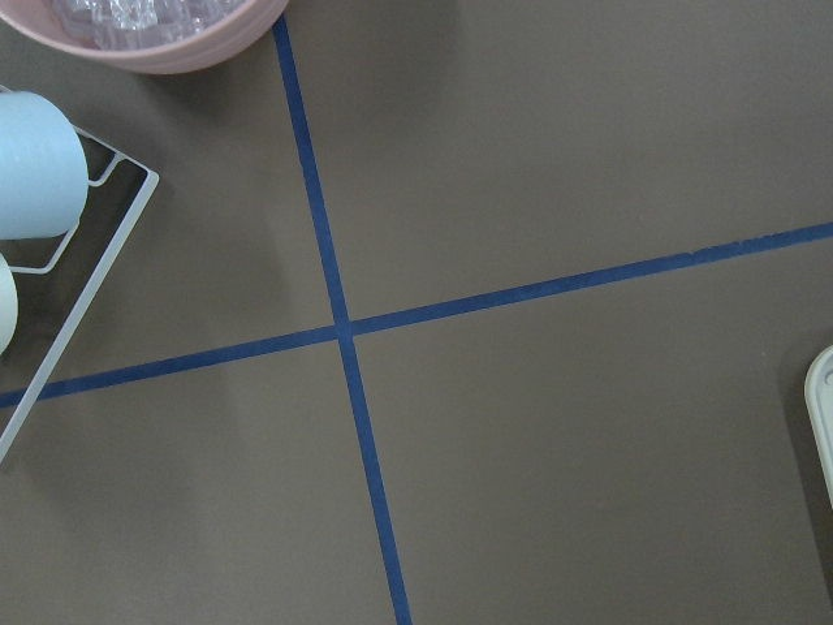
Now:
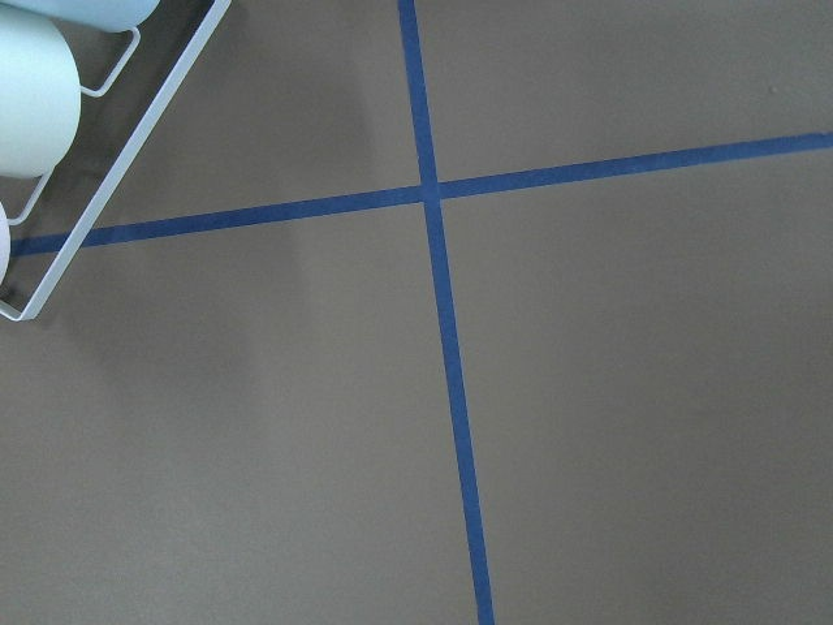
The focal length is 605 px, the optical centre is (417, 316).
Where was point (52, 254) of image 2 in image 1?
[12, 408]
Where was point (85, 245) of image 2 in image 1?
[40, 398]
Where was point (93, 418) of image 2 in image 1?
[53, 553]
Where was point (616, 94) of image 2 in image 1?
[500, 233]
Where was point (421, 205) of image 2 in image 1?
[335, 342]
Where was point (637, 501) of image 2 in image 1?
[553, 598]
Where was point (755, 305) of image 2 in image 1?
[644, 410]
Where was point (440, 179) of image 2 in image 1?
[351, 318]
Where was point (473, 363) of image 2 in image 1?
[392, 481]
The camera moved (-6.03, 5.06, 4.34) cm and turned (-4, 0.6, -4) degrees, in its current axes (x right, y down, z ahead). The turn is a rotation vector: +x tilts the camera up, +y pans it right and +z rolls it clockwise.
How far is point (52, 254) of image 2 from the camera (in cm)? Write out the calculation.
In image 1: (12, 408)
Lens distortion: small
Without the rotation = (12, 408) rotated by (4, -0.6, 4) degrees = (1, 337)
Shift in y = 337 - 254 = 83 px
Pixels from centre = 337 - 316 = 21 px
Depth = (focal length × move down - pixels from centre × move ahead) / shift = (605 × 5.06 - 21 × 4.34) / 83 = (3061.3 - 91.14) / 83 = 2970.16 / 83 = 35.8 cm
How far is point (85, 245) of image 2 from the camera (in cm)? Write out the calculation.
In image 1: (40, 398)
Lens distortion: small
Without the rotation = (40, 398) rotated by (4, -0.6, 4) degrees = (30, 329)
Shift in y = 329 - 245 = 84 px
Pixels from centre = 329 - 316 = 13 px
Depth = (focal length × move down - pixels from centre × move ahead) / shift = (605 × 5.06 - 13 × 4.34) / 84 = (3061.3 - 56.42) / 84 = 3004.88 / 84 = 35.8 cm
